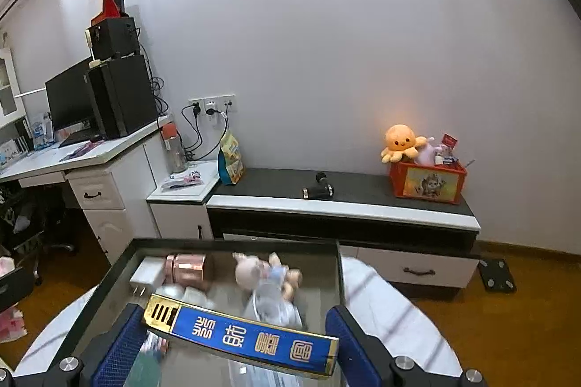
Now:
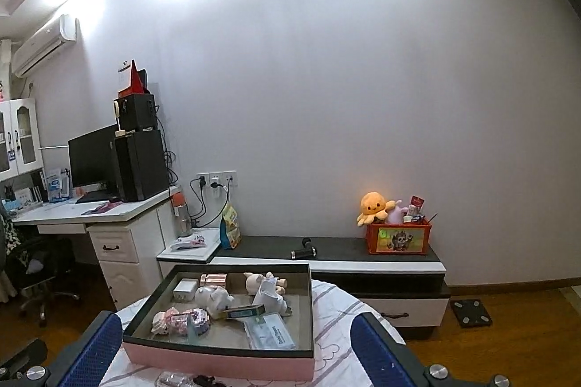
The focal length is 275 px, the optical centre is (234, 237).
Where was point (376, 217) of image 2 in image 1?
[404, 155]
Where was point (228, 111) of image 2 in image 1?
[223, 27]
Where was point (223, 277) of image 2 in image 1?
[199, 261]
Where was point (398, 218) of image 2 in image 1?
[430, 159]
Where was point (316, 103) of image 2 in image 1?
[331, 16]
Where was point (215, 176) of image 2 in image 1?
[211, 101]
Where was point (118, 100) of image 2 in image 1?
[90, 28]
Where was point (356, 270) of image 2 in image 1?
[379, 216]
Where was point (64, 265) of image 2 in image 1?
[53, 216]
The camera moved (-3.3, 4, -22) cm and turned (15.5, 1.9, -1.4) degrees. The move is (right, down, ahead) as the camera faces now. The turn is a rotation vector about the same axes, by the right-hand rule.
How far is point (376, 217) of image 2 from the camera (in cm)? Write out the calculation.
Match in image 1: (404, 155)
Lens distortion: too large to triangulate
Estimated depth ≈ 120.5 cm
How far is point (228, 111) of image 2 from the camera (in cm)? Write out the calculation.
Match in image 1: (223, 27)
Lens distortion: too large to triangulate
Estimated depth ≈ 141.2 cm
